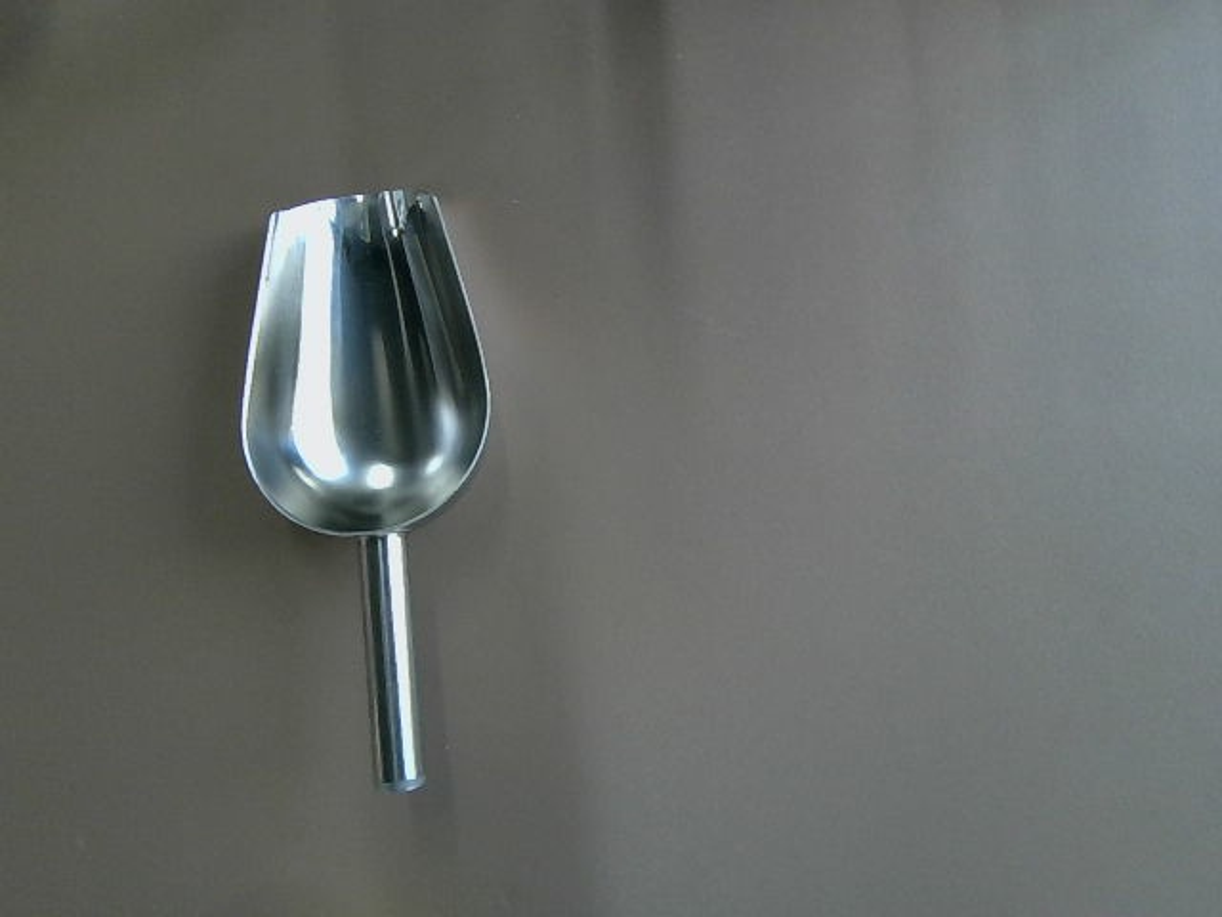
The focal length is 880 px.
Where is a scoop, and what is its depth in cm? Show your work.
Pixel: (367, 381)
Edge pixels: (260, 490), (459, 490)
Apparent size = 459 - 260 = 199 px
True size ~ 7.5 cm
Distance from the camera = focal length * true size / apparent size = 880 * 7.5 / 199 = 33.2 cm
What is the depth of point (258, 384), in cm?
35.1
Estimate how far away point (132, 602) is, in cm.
38.2
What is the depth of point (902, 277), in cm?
36.4
